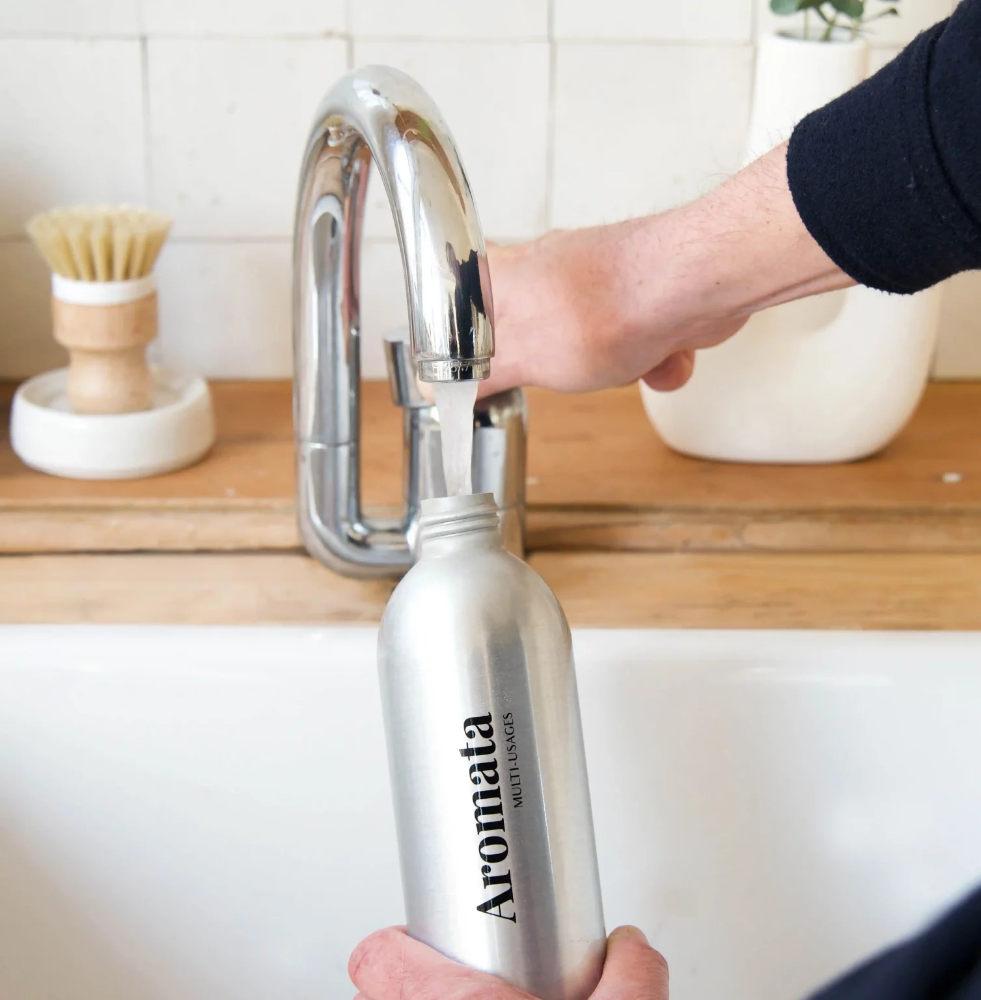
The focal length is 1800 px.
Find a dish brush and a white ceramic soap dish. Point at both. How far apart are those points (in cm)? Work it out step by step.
Dish brush: pixel (103, 299), depth ~ 78.7 cm
White ceramic soap dish: pixel (112, 431), depth ~ 79.5 cm
Gap across the image ~ 5.7 cm
Depth gap = 79.5 - 78.7 = 0.8 cm
Distance = sqrt(gap across the image**2 + depth gap**2) = sqrt(5.7**2 + 0.8**2) = 5.8 cm
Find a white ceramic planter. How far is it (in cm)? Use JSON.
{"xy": [806, 341], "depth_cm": 80.1}
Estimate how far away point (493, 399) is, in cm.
70.5
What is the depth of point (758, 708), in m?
0.720
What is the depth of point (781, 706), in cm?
72.0
